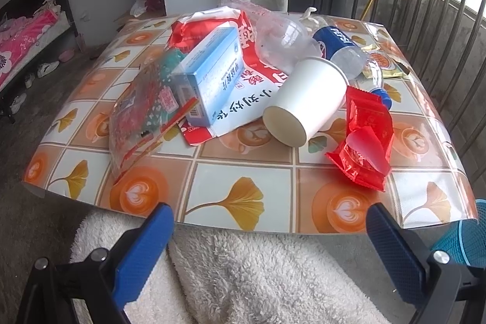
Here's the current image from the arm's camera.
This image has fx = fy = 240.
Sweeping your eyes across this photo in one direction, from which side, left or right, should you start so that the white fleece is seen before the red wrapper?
Left.
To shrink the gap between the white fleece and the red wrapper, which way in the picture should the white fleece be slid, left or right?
Right.
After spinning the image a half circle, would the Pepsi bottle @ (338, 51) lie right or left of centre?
Left.
